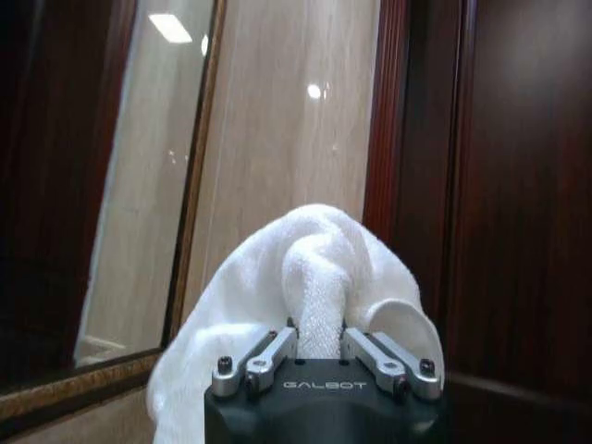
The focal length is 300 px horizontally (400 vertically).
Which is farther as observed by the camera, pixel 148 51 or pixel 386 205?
pixel 148 51

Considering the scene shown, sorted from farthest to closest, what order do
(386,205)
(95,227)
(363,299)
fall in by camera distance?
(95,227) → (386,205) → (363,299)

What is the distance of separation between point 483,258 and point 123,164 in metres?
0.965

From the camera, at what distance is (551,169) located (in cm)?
69.4

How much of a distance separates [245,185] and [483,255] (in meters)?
0.588

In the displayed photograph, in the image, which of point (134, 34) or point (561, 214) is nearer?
point (561, 214)

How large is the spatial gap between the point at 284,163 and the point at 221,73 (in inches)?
10.63

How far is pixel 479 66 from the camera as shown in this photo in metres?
0.765

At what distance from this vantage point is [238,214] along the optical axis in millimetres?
763

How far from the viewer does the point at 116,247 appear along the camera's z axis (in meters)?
0.810

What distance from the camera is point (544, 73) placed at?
72.7 cm

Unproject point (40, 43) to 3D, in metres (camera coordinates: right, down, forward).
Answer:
(-0.976, -0.518, 1.110)

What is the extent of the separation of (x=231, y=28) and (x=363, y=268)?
2.660ft

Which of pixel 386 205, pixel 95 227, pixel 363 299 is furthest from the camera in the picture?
pixel 95 227

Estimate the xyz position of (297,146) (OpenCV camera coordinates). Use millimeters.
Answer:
(-11, -154, 756)

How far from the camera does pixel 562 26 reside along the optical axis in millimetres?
733

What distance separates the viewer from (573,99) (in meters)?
0.704

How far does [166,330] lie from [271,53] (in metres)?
0.584

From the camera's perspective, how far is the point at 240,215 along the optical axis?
760 mm

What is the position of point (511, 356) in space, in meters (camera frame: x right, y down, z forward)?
(0.464, 0.213, 0.663)

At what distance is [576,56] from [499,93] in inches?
6.80

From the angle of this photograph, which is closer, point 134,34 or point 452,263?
point 452,263

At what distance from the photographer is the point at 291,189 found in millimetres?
742
